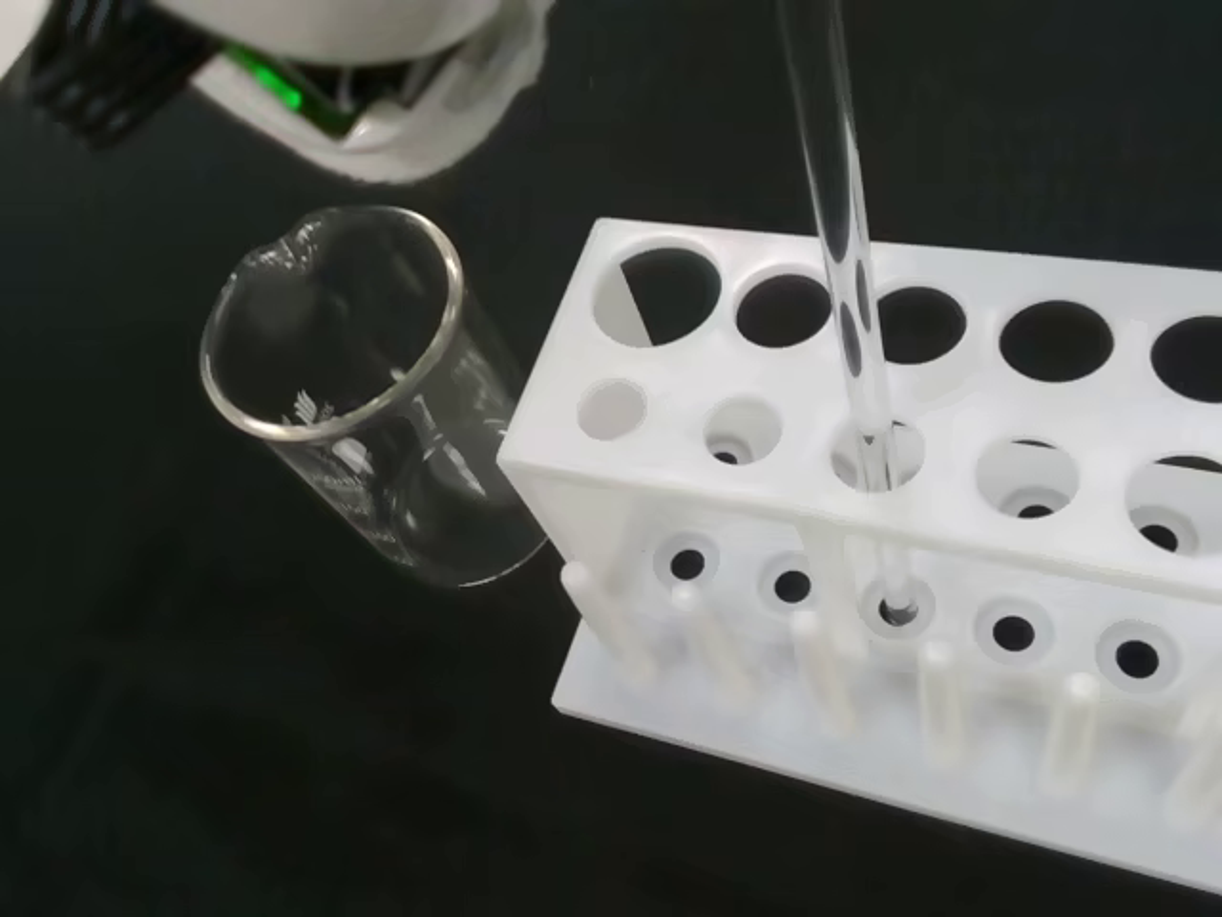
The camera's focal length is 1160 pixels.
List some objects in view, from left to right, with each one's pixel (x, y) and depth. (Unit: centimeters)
1. clear glass beaker: [356, 344]; 31.9 cm
2. white test tube rack: [1020, 637]; 29.5 cm

